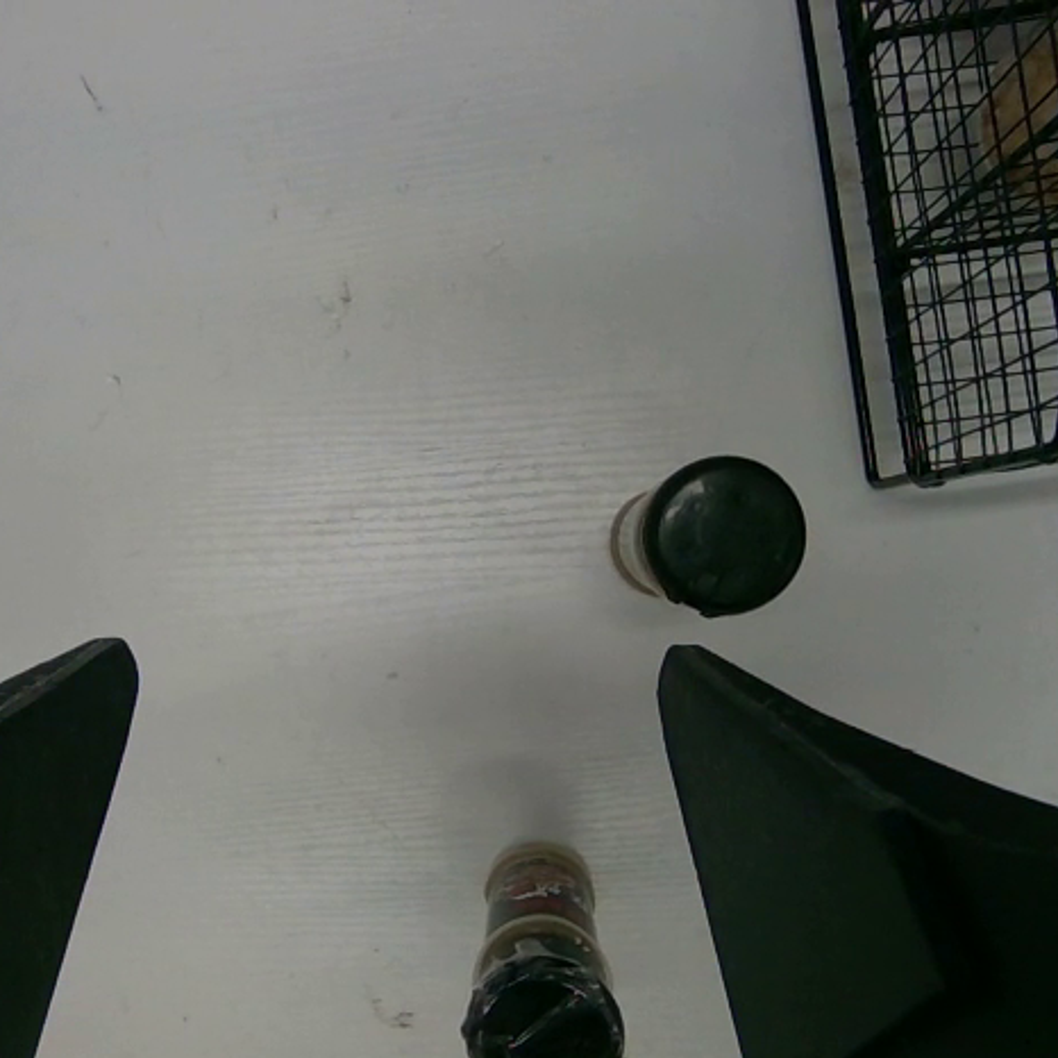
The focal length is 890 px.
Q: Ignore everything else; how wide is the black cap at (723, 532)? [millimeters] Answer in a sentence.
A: The breadth of the black cap at (723, 532) is about 40mm.
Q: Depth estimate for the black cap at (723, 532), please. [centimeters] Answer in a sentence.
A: The camera sees the black cap at (723, 532) at a depth of 22.4cm.
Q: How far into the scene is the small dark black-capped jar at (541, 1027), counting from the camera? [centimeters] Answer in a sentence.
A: The estimated depth of the small dark black-capped jar at (541, 1027) from the camera is 22.4cm.
